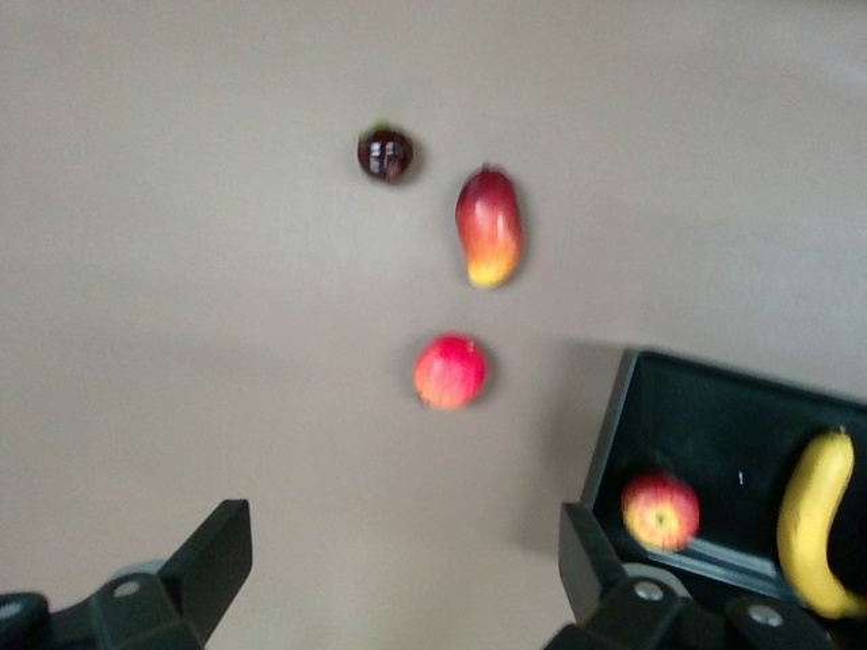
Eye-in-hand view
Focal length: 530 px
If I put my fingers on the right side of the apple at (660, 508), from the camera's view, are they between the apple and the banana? Yes.
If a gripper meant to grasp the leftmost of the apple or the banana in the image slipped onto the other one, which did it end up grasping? The banana.
